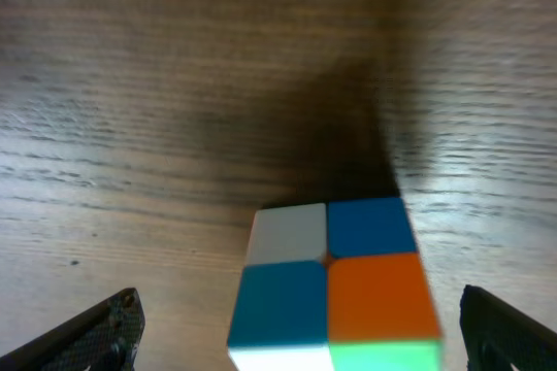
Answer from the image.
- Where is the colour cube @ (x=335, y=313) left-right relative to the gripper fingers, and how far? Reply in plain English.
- The lateral move that lines the hand up with the colour cube @ (x=335, y=313) is 1.1 centimetres right.
